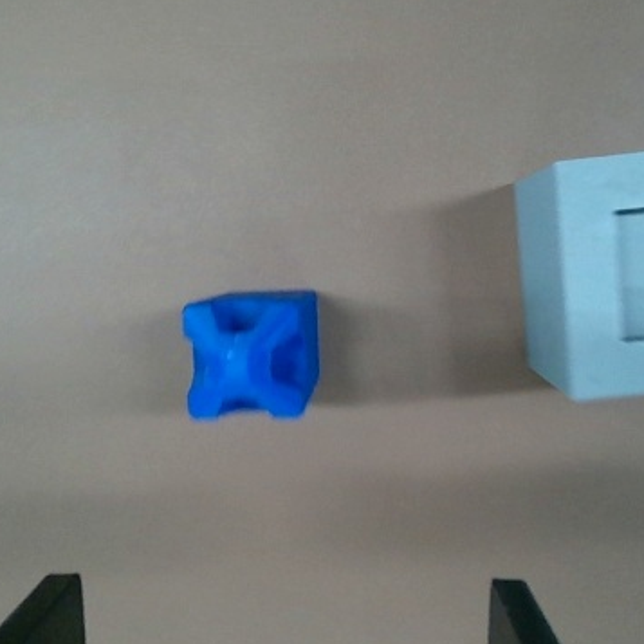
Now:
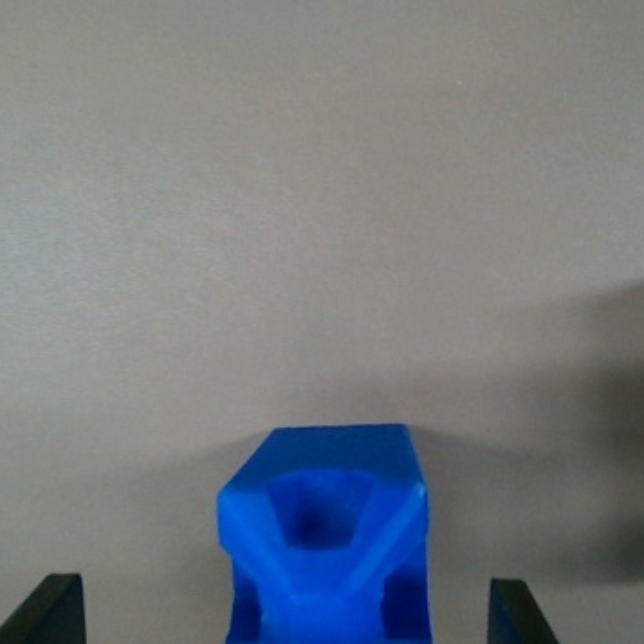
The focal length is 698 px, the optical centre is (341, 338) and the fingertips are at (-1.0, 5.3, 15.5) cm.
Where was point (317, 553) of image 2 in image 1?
[236, 335]
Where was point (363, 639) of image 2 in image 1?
[261, 382]
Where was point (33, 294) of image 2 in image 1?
[65, 201]
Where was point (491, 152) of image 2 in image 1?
[372, 106]
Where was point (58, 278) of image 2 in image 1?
[82, 190]
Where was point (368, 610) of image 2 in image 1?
[264, 367]
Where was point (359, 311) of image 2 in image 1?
[284, 214]
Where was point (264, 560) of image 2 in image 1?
[206, 339]
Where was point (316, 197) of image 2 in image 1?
[255, 136]
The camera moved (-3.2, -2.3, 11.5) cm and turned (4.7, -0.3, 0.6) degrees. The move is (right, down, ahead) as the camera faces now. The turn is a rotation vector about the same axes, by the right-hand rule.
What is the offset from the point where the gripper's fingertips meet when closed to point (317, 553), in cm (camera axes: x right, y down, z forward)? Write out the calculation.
Match in image 1: (236, 335)
Lens distortion: small
Corrected for the turn = (236, 335) rotated by (-4.7, 0.3, -0.6) degrees = (240, 393)
Shift in y = 393 - 553 = -160 px
Pixels from centre = 393 - 338 = 55 px
Depth = (focal length * move down - pixels from centre * move ahead) / shift = (698 * (-2.3) - 55 * 11.5) / (-160) = (-1605.4 - 632.5) / (-160) = -2237.9 / (-160) = 14.0 cm
Right of the camera = (x - centre x) * depth / focal length = (317 - 341) * 14.0 / 698 = -0.5 cm
Down from the camera = (y - centre y) * depth / focal length = (553 - 338) * 14.0 / 698 = 4.3 cm
Offset = (right, down, depth) - fingertips = (-0.5, 4.3, 14.0) - (-1.0, 5.3, 15.5) = (0.5, -1.0, -1.5) cm
Would closing now pinch that exact spot? maybe
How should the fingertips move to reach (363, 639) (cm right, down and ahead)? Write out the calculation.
Match in image 1: (261, 382)
Lens distortion: small
Corrected for the turn = (261, 382) rotated by (-4.7, 0.3, -0.6) degrees = (265, 441)
Shift in y = 441 - 639 = -198 px
Pixels from centre = 441 - 338 = 103 px
Depth = (focal length * move down - pixels from centre * move ahead) / shift = (698 * (-2.3) - 103 * 11.5) / (-198) = (-1605.4 - 1184.5) / (-198) = -2789.9 / (-198) = 14.1 cm
Right of the camera = (x - centre x) * depth / focal length = (363 - 341) * 14.1 / 698 = 0.4 cm
Down from the camera = (y - centre y) * depth / focal length = (639 - 338) * 14.1 / 698 = 6.1 cm
Offset = (right, down, depth) - fingertips = (0.4, 6.1, 14.1) - (-1.0, 5.3, 15.5) = (1.4, 0.8, -1.4) cm
Would closing now pinch that exact spot? yes
